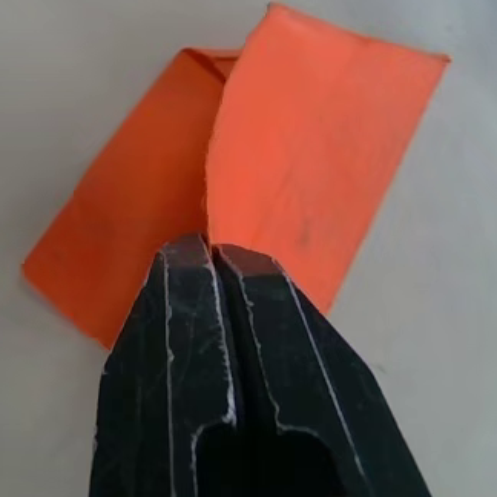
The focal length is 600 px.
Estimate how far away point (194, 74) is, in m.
0.14
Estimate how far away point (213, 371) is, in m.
0.06
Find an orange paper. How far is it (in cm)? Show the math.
Position in the image: (316, 120)
Endpoints: (137, 106), (353, 255)
Size in pixels = √((353 - 137)² + (255 - 106)²) = 262 px
Physical size ≈ 6.5 cm
Distance from the camera = focal length × physical size / size in pixels = 600 × 6.5 / 262 = 14.9 cm
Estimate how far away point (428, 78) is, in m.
0.19
